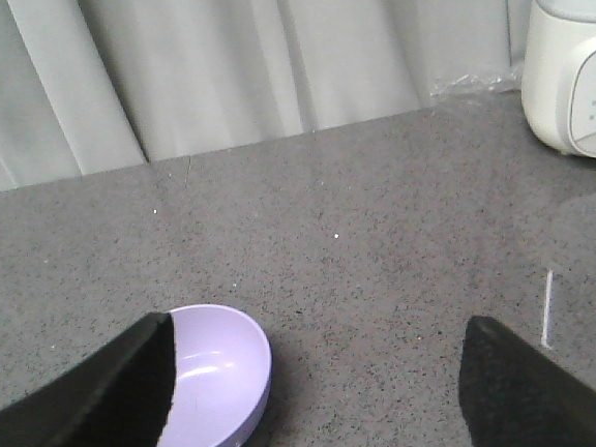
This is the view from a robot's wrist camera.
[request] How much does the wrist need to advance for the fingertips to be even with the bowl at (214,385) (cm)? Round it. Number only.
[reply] 23
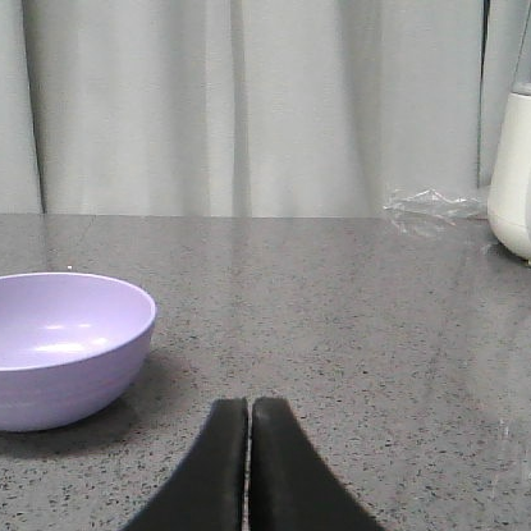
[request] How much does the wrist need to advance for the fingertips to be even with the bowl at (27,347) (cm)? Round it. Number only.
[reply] 26
